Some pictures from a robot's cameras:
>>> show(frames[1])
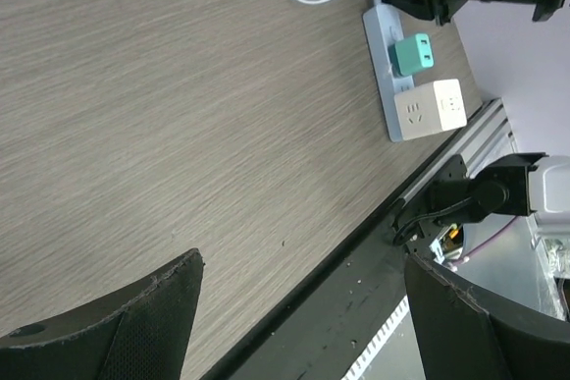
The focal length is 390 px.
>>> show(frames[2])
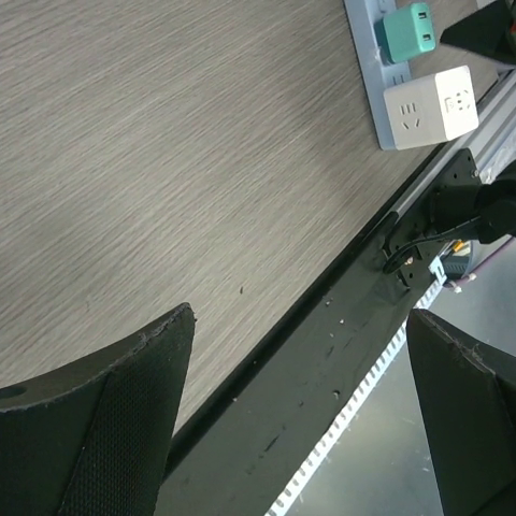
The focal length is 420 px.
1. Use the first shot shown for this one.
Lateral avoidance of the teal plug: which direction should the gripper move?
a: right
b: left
b: left
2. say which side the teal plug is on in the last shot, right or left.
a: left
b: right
b: right
